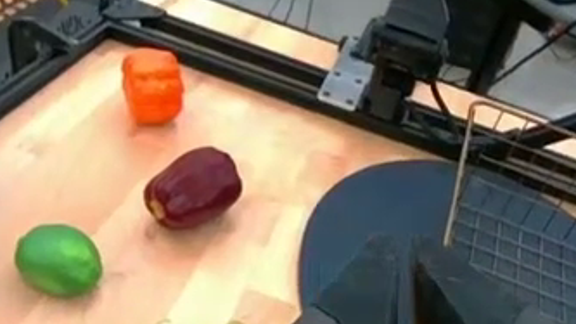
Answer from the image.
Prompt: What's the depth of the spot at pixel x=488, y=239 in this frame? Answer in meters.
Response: 0.585 m from the camera.

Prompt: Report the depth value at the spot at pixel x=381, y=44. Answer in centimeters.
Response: 62.7 cm from the camera.

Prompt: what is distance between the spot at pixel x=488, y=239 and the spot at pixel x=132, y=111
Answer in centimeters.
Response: About 40.3 cm apart.

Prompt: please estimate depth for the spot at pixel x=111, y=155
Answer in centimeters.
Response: Close to 58.5 cm.

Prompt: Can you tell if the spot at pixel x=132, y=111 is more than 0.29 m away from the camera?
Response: yes

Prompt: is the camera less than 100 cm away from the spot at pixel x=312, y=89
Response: yes

